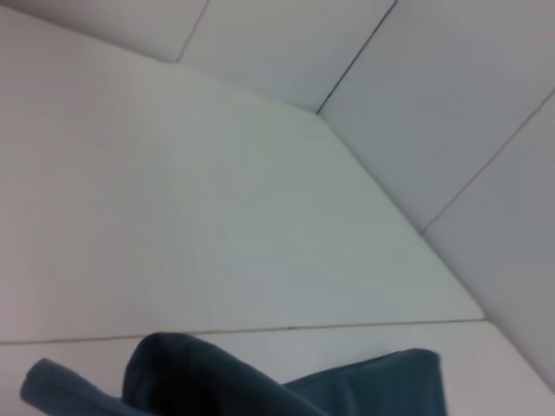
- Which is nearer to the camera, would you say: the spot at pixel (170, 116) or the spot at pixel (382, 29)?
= spot at pixel (170, 116)
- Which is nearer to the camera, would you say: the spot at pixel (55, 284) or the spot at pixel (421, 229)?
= spot at pixel (55, 284)
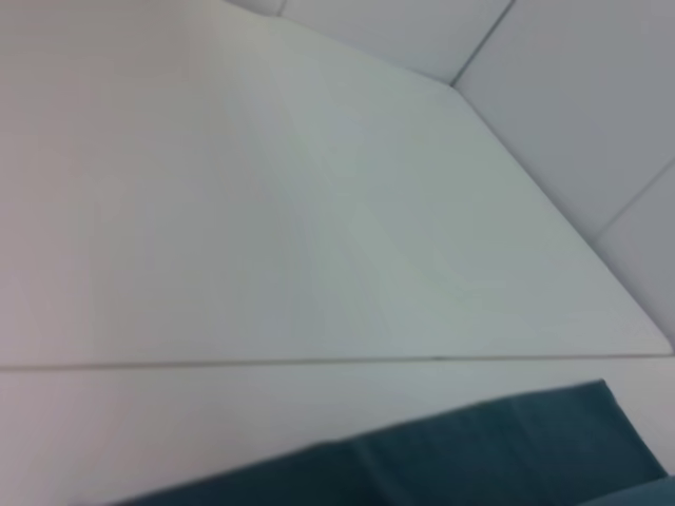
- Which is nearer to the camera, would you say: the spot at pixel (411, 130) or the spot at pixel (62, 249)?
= spot at pixel (62, 249)
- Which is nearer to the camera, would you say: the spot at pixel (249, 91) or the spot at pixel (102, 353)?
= spot at pixel (102, 353)
